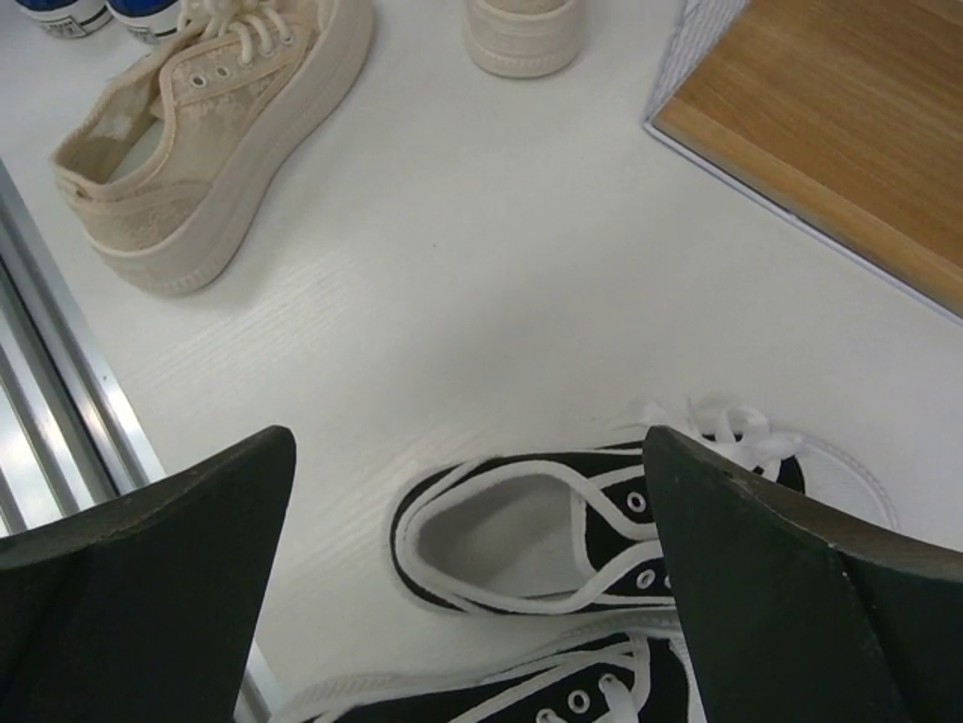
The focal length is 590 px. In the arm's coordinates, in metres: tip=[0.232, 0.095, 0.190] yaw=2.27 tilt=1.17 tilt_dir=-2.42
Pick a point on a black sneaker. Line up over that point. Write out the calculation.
Black sneaker: at (617, 671)
Going straight down, the gripper lands at: (478, 487)
Gap right in the image ≈ 0.059 m
Gap up in the image ≈ -0.074 m
Image right, in the arm's axes = (cos(yaw), sin(yaw)) = (cos(2.27), sin(2.27)) = (-0.644, 0.765)
Image up, in the arm's axes = (-sin(yaw), cos(yaw)) = (-0.765, -0.644)
Move = gap right × image right + gap up × image up = 0.059 × (-0.644, 0.765) + (-0.074) × (-0.765, -0.644) = (0.019, 0.093) m
Target = tip + move = (0.232, 0.095) + (0.019, 0.093) = (0.251, 0.188) m
Length of the move = √(0.019² + 0.093²) = 0.095 m
Already lined up (within 0.02 m)? 0.095 ≥ 0.02, so no
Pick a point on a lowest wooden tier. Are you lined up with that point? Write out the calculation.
Lowest wooden tier: at (823, 101)
Going straight down, the gripper lands at: (478, 487)
Gap right in the image ≈ 0.213 m
Gap up in the image ≈ 0.241 m
Image right, in the arm's axes = (cos(yaw), sin(yaw)) = (cos(2.27), sin(2.27)) = (-0.644, 0.765)
Image up, in the arm's axes = (-sin(yaw), cos(yaw)) = (-0.765, -0.644)
Move = gap right × image right + gap up × image up = 0.213 × (-0.644, 0.765) + 0.241 × (-0.765, -0.644) = (-0.322, 0.008) m
Target = tip + move = (0.232, 0.095) + (-0.322, 0.008) = (-0.090, 0.103) m
Length of the move = √((-0.322)² + 0.008²) = 0.322 m
Lined up (within 0.02 m)? 0.322 ≥ 0.02, so no
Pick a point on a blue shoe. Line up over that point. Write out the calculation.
Blue shoe: at (148, 21)
Going straight down, the gripper lands at: (478, 487)
Gap right in the image ≈ -0.230 m
Gap up in the image ≈ 0.318 m
Image right, in the arm's axes = (cos(yaw), sin(yaw)) = (cos(2.27), sin(2.27)) = (-0.644, 0.765)
Image up, in the arm's axes = (-sin(yaw), cos(yaw)) = (-0.765, -0.644)
Move = gap right × image right + gap up × image up = -0.230 × (-0.644, 0.765) + 0.318 × (-0.765, -0.644) = (-0.095, -0.381) m
Target = tip + move = (0.232, 0.095) + (-0.095, -0.381) = (0.137, -0.286) m
Length of the move = √((-0.095)² + (-0.381)²) = 0.393 m
Already lined up (within 0.02 m)? 0.393 ≥ 0.02, so no
